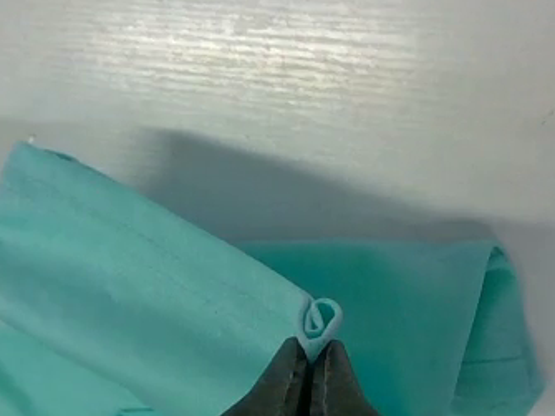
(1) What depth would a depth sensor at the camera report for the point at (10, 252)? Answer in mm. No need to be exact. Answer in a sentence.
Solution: The depth is 198 millimetres.
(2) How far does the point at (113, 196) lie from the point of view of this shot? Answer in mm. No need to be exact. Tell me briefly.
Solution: Roughly 193 millimetres.
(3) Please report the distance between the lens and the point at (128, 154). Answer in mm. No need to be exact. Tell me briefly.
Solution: Maybe 266 millimetres.
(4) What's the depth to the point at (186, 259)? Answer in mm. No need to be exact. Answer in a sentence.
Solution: It's 178 millimetres away.
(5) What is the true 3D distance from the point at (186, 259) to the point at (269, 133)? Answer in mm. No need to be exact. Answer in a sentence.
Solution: That's roughly 83 millimetres.
